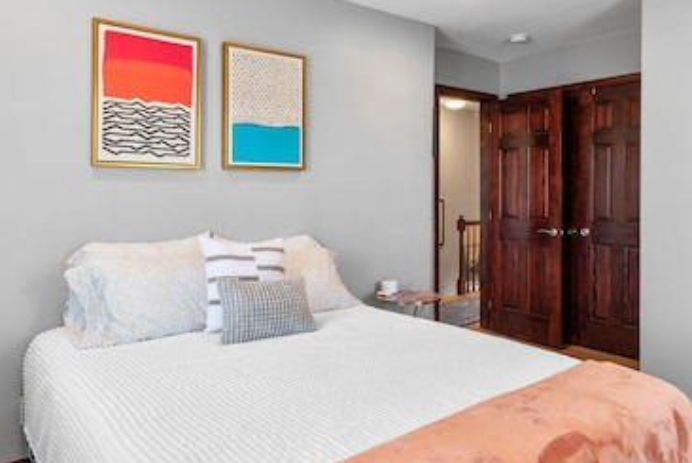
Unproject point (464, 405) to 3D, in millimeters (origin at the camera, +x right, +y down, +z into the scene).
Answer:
(346, 506, 1639)

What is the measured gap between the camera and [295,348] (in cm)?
223

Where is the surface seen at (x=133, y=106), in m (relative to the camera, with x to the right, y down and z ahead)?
(-1.06, -0.63, 2.71)

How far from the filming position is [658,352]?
135 inches

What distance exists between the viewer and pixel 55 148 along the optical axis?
253cm

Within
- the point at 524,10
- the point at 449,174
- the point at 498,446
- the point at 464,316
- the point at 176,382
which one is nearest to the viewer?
the point at 498,446

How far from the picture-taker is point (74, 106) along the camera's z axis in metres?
2.57

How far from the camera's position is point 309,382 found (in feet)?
6.00

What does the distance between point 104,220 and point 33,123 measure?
1.78ft

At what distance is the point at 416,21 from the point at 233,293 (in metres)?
2.61

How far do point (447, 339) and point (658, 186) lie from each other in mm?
1930

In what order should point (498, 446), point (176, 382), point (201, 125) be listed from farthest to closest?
1. point (201, 125)
2. point (176, 382)
3. point (498, 446)

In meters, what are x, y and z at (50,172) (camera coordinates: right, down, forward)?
(-1.37, -0.28, 2.53)

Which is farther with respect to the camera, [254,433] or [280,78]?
[280,78]

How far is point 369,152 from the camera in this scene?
374 centimetres

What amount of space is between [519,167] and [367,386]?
3.78m

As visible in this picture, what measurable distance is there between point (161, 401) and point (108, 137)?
150cm

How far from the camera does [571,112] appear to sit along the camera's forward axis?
4.74 meters

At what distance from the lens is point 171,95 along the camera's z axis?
2.82m

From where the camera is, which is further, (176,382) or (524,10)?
(524,10)

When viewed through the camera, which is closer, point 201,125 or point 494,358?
point 494,358

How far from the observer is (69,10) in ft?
8.31

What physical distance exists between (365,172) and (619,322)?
8.24 ft
